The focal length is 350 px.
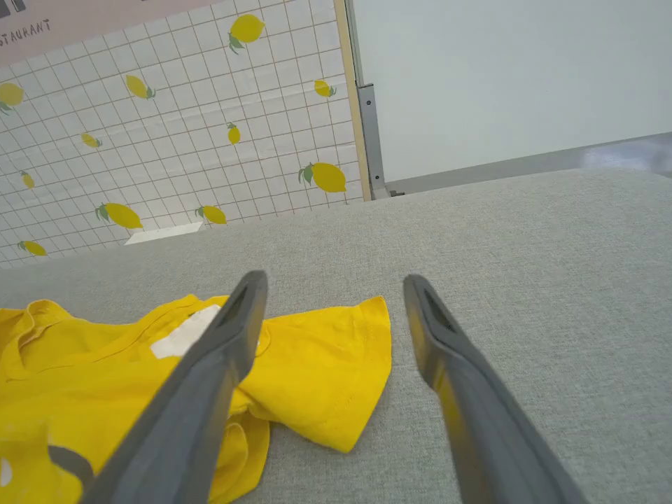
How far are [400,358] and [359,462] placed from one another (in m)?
0.062

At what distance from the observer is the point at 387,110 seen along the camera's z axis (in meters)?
0.949

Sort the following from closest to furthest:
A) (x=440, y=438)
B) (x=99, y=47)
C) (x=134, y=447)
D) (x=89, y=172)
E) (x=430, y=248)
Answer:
(x=134, y=447) → (x=440, y=438) → (x=430, y=248) → (x=99, y=47) → (x=89, y=172)

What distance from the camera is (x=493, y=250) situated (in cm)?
27.4

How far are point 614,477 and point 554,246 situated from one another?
0.168 metres

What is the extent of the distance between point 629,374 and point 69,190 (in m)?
1.142

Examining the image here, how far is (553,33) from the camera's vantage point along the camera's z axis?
0.851m

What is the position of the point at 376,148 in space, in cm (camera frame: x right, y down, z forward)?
(11.8, -29.8, 99.2)

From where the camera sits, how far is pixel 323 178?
2.889 feet

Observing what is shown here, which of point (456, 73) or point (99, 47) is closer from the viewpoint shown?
point (99, 47)

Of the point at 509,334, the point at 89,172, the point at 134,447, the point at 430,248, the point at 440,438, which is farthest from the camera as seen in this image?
the point at 89,172

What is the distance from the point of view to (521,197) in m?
0.347

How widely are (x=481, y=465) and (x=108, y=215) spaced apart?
43.38 inches

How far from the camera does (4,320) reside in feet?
0.868

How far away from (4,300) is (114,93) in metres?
0.594

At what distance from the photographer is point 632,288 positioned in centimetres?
22.2

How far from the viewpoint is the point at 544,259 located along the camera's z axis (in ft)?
0.841

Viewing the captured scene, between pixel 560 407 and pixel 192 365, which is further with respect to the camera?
pixel 560 407

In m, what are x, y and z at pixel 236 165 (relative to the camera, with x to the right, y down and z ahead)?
(-0.248, -0.218, 0.858)

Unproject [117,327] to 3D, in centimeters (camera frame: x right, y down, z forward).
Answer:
(-17.0, 6.0, 26.1)

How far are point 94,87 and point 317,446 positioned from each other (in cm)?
91.4

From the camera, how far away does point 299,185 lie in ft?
2.917

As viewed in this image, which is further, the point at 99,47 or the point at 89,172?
the point at 89,172
